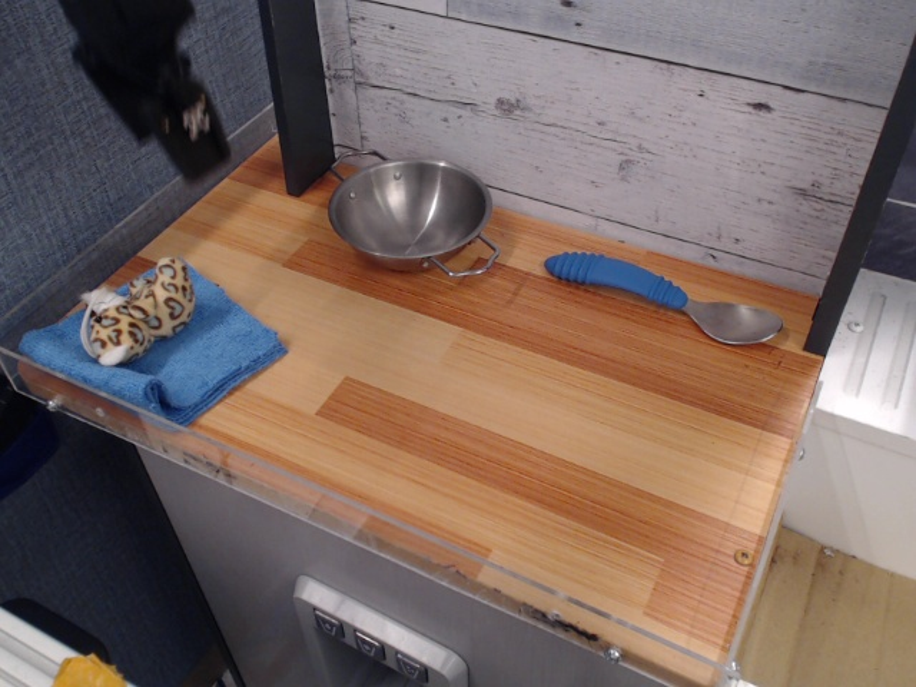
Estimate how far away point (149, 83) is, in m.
0.369
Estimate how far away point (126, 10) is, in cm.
37.5
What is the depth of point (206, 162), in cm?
42.1
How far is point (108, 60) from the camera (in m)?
0.383
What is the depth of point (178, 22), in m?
0.391
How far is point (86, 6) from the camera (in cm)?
36.3
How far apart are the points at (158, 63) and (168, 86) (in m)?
0.016
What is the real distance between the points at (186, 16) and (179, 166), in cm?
6.7
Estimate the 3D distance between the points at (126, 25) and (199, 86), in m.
0.039
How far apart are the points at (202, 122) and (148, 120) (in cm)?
2.3
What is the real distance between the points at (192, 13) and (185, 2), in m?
0.006
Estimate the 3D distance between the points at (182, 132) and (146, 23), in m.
0.048
